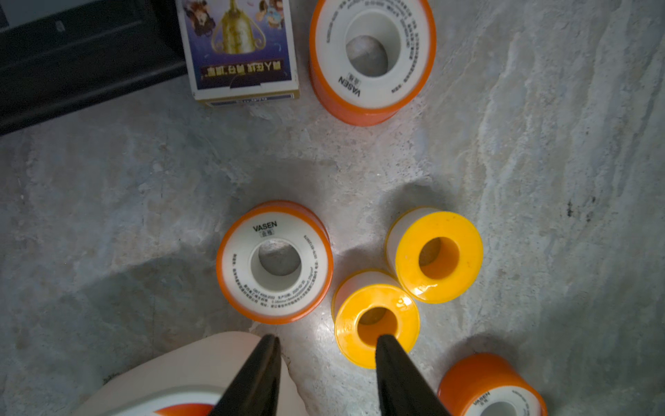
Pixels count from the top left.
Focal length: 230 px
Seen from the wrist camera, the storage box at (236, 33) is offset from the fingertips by 2 inches to the left.
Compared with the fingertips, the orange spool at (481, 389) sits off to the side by 4 inches to the right.
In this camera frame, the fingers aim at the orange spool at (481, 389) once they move down.
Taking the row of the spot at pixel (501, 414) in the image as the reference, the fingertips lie above it.
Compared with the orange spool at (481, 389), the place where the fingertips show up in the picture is higher.
